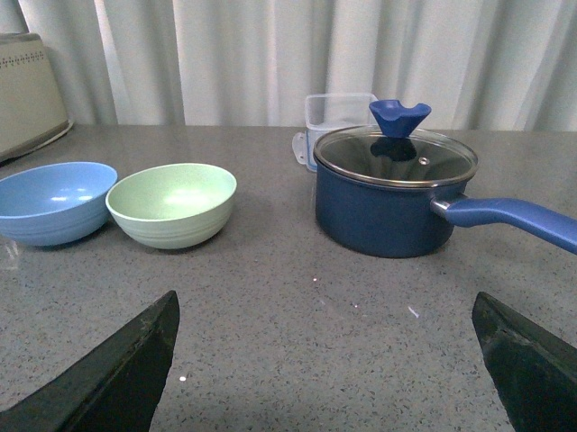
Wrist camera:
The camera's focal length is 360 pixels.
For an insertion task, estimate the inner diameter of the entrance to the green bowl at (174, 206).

4.9in

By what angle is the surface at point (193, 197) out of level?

52 deg

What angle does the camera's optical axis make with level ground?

30 deg

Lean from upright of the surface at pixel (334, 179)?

8 deg

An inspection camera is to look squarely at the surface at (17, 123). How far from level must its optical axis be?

3 deg

